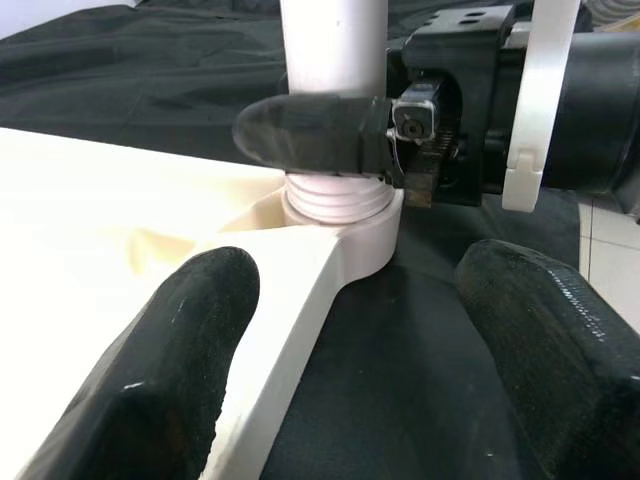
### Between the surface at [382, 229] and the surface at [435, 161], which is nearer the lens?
Should be the surface at [435, 161].

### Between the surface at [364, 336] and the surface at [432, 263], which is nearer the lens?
Should be the surface at [364, 336].

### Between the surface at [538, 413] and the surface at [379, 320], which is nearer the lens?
Should be the surface at [538, 413].

